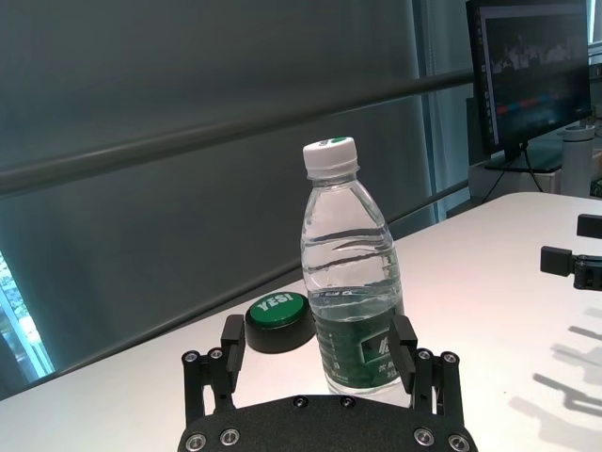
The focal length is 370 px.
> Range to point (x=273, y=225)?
approximately 43.1 in
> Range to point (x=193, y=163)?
approximately 36.8 in
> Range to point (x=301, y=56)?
approximately 42.1 in
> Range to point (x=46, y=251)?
approximately 31.4 in
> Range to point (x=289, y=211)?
approximately 44.0 in
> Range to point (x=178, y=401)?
approximately 14.2 in
